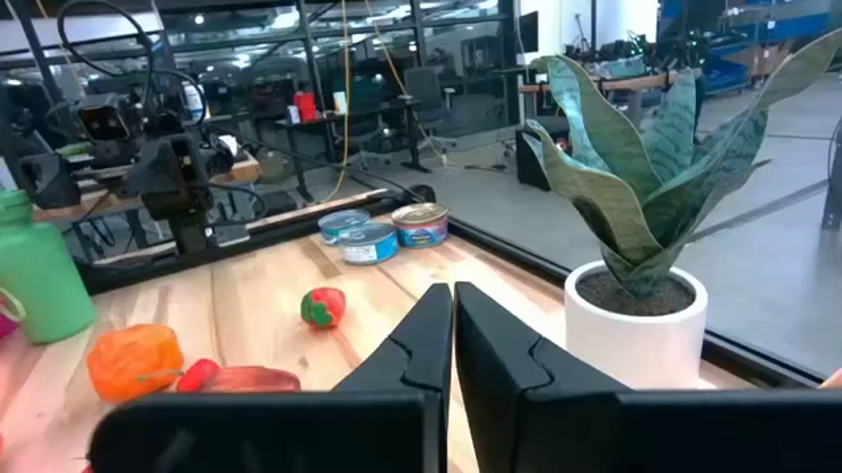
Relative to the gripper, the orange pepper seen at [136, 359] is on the left.
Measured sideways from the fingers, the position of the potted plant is 13 cm right.
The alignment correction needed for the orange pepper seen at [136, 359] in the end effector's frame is 26 cm left and 18 cm down.
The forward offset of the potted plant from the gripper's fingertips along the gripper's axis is 16 cm.
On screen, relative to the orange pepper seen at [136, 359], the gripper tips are higher.
